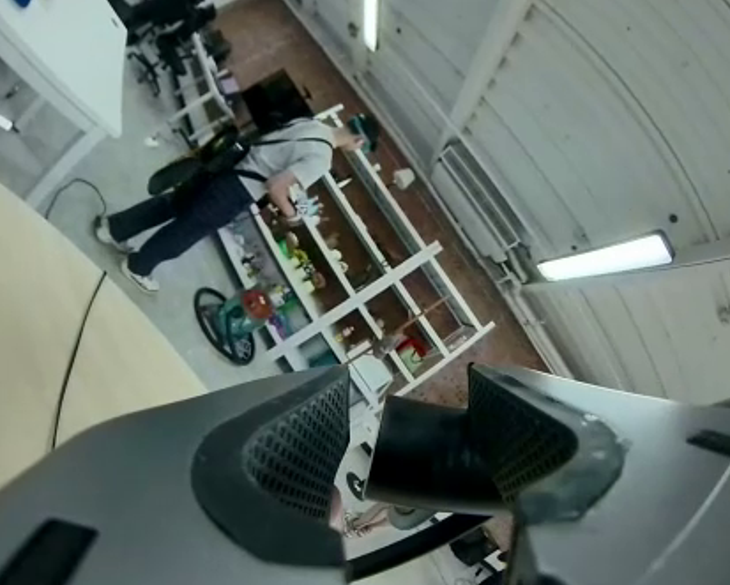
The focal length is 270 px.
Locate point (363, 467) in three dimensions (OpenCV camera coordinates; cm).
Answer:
(-6.1, 187.3, 270.0)

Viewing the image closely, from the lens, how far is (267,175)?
3.935ft

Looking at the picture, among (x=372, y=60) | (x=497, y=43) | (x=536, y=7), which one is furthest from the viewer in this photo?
(x=372, y=60)

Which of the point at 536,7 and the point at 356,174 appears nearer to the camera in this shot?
the point at 536,7

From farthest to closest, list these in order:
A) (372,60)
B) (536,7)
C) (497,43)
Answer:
(372,60) > (497,43) > (536,7)

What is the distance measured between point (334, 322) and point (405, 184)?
1.608 meters

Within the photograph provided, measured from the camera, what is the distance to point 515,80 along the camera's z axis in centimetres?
133.2

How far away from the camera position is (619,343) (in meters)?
1.968

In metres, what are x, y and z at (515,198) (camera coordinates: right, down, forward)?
(1.467, -0.888, 2.226)

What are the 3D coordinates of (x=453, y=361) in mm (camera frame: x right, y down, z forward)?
(1042, 859, 3116)

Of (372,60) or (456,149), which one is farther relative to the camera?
(372,60)

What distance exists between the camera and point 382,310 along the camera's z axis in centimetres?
303.2

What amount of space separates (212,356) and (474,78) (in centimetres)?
277.2

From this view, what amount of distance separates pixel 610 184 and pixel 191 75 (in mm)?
5521

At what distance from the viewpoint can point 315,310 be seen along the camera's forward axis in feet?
8.742

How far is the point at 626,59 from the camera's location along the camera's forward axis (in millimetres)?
612

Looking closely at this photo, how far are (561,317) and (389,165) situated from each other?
2.877 meters

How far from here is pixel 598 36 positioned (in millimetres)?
647

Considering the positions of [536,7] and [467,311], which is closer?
[536,7]

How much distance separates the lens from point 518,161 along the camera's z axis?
187.2 centimetres

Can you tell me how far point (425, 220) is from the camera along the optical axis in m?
3.131

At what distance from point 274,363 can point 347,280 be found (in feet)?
3.420

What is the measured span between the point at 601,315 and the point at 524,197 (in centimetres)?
141.3
